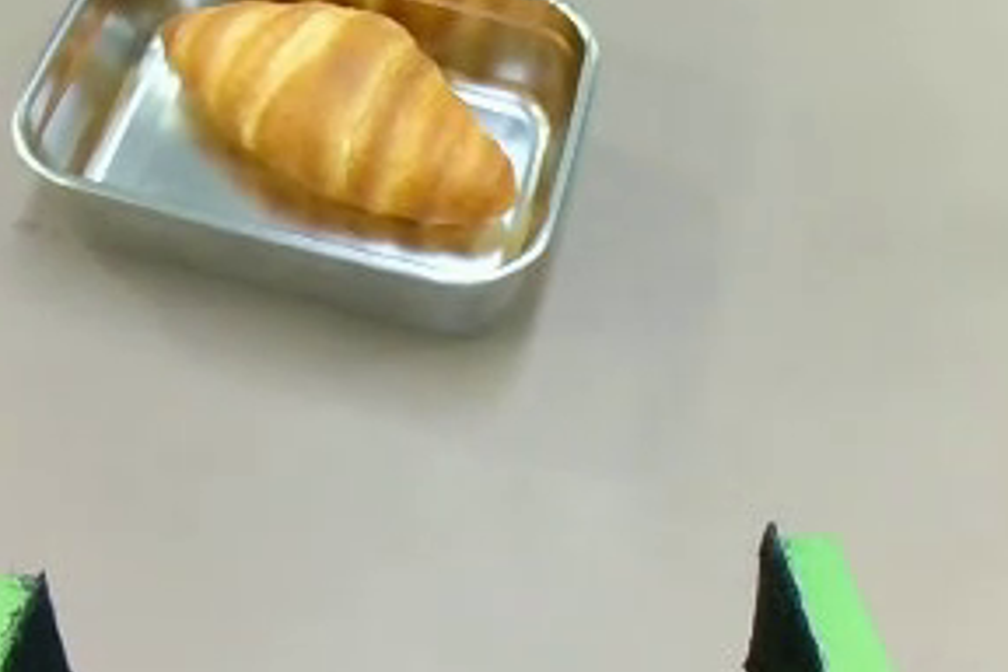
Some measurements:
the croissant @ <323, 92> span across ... 0.068 m
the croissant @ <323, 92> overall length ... 0.140 m
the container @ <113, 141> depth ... 0.475 m
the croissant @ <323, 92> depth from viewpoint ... 0.436 m
